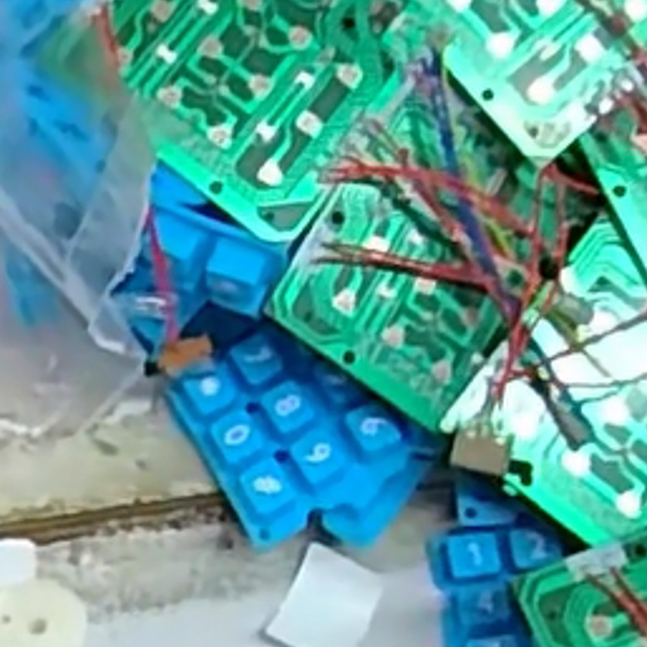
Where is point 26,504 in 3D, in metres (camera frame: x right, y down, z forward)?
(-0.072, 0.044, 0.350)

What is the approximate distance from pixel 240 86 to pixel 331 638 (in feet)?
0.437

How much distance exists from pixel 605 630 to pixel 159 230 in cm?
12.6

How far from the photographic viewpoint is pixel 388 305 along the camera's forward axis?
0.337 m

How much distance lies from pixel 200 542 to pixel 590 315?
0.109m

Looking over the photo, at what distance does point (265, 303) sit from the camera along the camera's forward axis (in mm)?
325

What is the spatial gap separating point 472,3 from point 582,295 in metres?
0.073

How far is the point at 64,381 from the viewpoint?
14.17 inches

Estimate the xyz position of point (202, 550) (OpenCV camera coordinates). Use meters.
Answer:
(-0.030, 0.056, 0.360)

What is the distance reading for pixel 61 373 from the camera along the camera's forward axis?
360 millimetres

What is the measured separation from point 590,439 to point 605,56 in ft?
0.294

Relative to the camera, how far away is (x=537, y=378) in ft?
1.126

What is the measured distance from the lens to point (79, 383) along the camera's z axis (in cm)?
35.9

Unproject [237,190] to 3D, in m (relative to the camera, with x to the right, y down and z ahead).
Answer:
(-0.020, -0.030, 0.330)

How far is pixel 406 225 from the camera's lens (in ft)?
1.111

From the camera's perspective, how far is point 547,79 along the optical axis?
13.62 inches

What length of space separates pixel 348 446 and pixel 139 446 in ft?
0.175

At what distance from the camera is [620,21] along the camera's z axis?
0.349 metres
